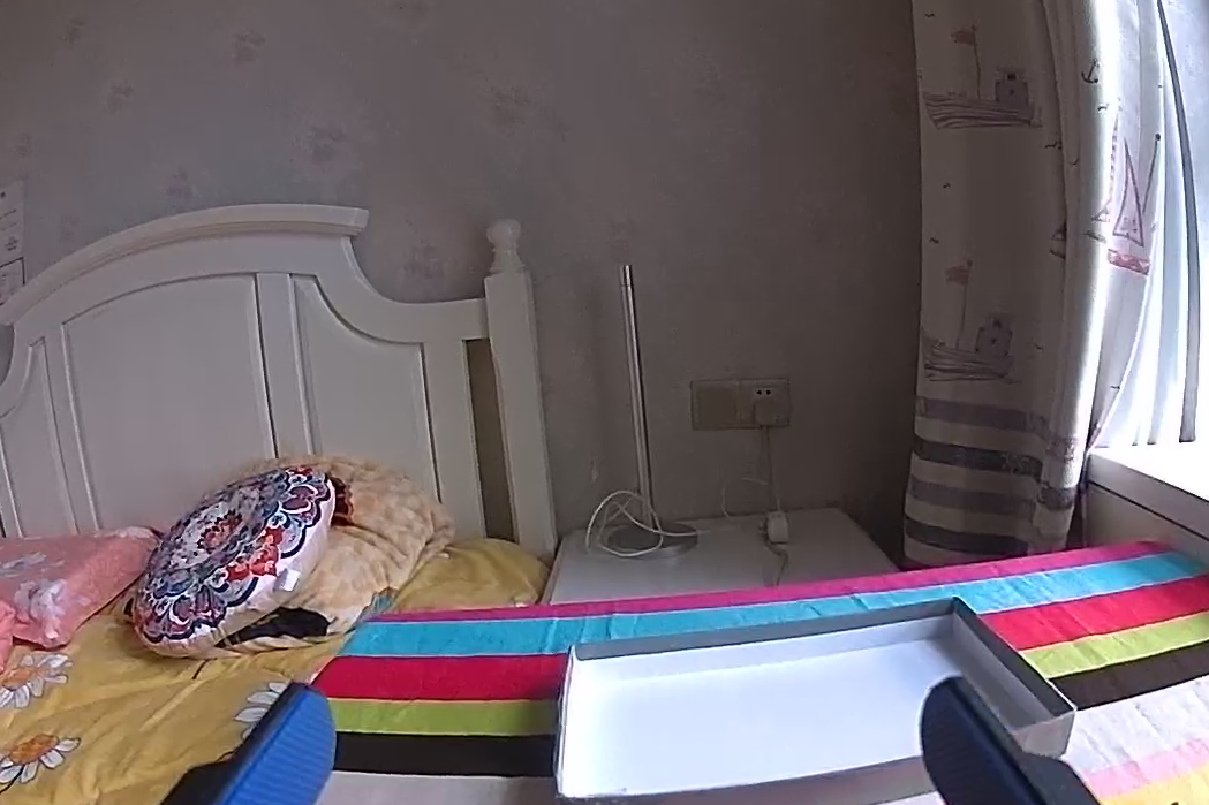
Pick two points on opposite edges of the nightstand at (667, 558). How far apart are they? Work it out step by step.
True size ≈ 51.7 cm
Opposite edges: (552, 568), (871, 542)
Apparent size = √((871 - 552)² + (568 - 542)²) = 320 px
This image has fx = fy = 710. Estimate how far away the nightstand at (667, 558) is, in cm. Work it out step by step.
Depth = focal length · true size / apparent size = 710 · 51.7 / 320 = 114.7 cm
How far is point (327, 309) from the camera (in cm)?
117.9
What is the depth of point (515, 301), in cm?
116.2
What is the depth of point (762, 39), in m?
1.08
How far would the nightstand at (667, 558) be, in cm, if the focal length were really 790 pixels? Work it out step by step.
Depth = focal length · true size / apparent size = 790 · 51.7 / 320 = 127.6 cm
